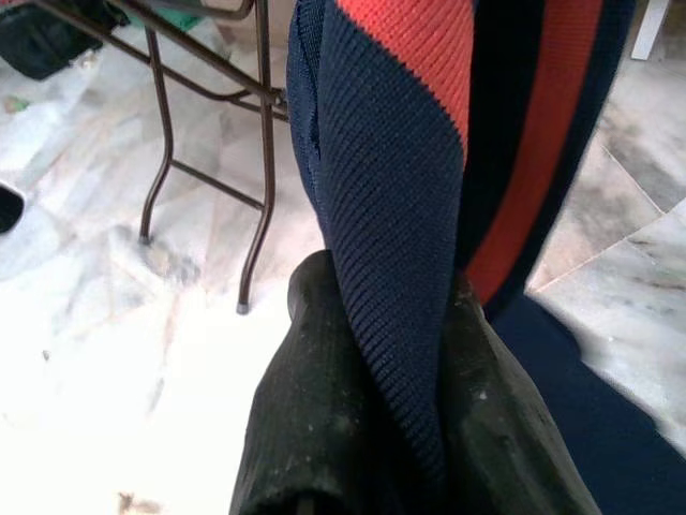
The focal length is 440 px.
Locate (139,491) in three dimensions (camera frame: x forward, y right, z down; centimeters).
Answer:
(81.1, -39.0, 44.1)

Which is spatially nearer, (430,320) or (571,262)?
(430,320)

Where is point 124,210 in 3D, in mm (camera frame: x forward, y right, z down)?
(1249, -644, -137)

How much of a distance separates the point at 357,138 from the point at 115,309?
115.8cm

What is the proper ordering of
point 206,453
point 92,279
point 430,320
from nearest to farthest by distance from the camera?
1. point 430,320
2. point 206,453
3. point 92,279

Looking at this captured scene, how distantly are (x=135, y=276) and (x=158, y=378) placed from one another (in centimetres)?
30.7

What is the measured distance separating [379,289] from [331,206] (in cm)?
1.4

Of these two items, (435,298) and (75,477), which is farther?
(75,477)

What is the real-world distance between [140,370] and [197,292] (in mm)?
206

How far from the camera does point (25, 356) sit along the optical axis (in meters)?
1.065

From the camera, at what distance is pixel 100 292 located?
3.619 feet

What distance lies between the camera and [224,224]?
1102 millimetres

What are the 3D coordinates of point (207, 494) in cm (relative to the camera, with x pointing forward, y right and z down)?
(79.3, -25.7, 43.5)

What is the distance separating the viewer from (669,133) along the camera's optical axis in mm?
903

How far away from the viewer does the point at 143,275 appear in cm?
109.1

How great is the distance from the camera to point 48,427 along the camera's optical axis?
0.938m

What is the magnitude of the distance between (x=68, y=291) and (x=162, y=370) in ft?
1.412

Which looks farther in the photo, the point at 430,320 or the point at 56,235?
the point at 56,235

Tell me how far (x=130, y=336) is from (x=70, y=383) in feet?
0.547

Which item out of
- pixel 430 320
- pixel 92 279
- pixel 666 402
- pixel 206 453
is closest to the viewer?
pixel 430 320

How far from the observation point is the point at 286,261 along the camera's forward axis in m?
0.985

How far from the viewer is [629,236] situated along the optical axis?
821 millimetres

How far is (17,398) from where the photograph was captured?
100.5 centimetres
